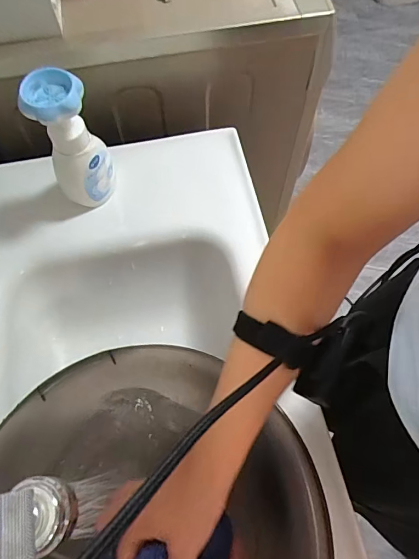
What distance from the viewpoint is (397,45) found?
1.821 m

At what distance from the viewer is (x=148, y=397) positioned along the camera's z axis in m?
0.551

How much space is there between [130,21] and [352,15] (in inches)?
62.98

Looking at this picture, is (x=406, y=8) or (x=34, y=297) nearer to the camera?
(x=34, y=297)

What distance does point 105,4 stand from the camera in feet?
2.110

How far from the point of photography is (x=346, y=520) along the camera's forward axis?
0.430 metres

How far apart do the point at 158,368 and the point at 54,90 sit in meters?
0.348

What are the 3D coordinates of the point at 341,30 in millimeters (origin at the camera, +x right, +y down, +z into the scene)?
(581, -1095, 1800)

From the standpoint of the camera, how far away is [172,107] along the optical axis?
707mm

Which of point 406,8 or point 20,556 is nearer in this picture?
point 20,556

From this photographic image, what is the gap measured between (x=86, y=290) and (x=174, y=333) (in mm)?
156

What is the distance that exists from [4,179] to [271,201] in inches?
20.76

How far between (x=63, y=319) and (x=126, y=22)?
497mm

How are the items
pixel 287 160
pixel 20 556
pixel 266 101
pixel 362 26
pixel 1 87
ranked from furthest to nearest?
pixel 362 26, pixel 287 160, pixel 266 101, pixel 1 87, pixel 20 556

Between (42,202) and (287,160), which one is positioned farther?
(287,160)

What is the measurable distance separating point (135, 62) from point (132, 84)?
4.1 cm

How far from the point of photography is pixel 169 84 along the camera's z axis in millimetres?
661

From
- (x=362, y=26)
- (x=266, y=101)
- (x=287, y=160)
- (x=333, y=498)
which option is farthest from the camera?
(x=362, y=26)

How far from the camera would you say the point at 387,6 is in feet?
6.208

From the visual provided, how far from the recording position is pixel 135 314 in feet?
2.143

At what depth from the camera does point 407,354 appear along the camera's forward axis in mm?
355

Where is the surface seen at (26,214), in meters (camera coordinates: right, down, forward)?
(-0.275, -0.097, 0.613)

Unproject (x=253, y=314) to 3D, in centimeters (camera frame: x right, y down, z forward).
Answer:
(3.6, 2.8, 33.0)
